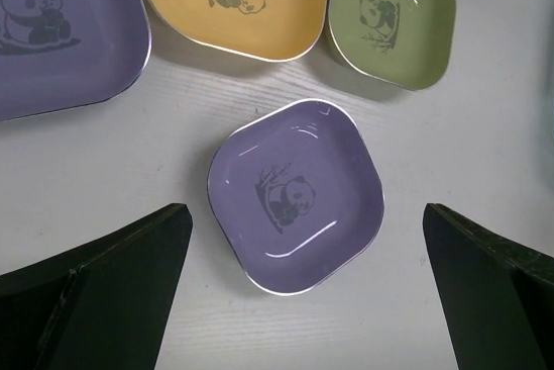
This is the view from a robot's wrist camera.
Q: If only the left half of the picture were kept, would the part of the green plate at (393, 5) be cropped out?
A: yes
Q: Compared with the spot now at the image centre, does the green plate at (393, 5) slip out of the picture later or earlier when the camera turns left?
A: earlier
